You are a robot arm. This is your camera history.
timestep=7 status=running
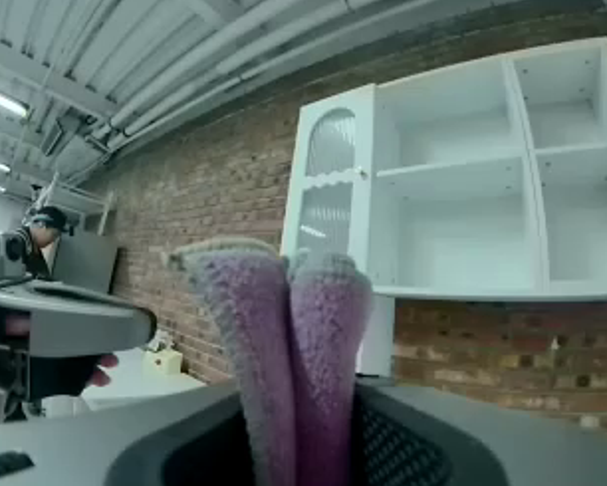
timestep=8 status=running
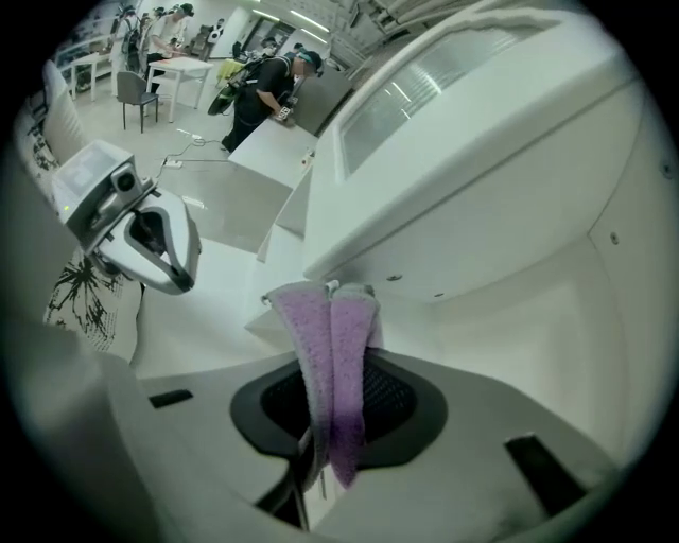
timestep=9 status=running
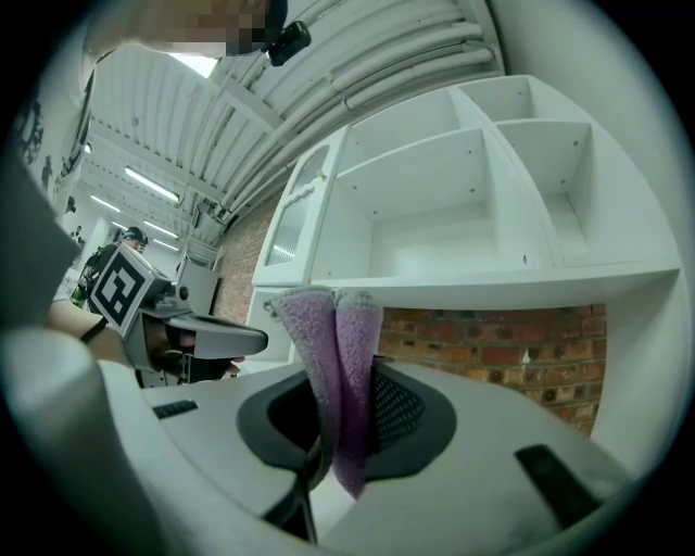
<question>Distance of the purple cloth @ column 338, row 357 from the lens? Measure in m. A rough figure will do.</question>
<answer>0.09 m</answer>
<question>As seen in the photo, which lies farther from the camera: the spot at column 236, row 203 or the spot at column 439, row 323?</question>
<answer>the spot at column 236, row 203</answer>
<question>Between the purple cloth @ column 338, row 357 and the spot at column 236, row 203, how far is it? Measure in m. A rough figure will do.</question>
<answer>2.75 m</answer>
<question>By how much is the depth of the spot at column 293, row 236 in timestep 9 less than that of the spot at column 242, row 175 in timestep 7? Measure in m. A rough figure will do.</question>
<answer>1.22 m</answer>
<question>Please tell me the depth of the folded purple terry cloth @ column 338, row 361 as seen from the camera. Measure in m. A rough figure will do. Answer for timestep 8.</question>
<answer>0.08 m</answer>
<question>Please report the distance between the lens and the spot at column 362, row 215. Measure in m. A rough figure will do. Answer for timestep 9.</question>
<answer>0.55 m</answer>
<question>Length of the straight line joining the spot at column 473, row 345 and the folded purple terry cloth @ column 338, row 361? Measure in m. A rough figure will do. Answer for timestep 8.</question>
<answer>0.26 m</answer>
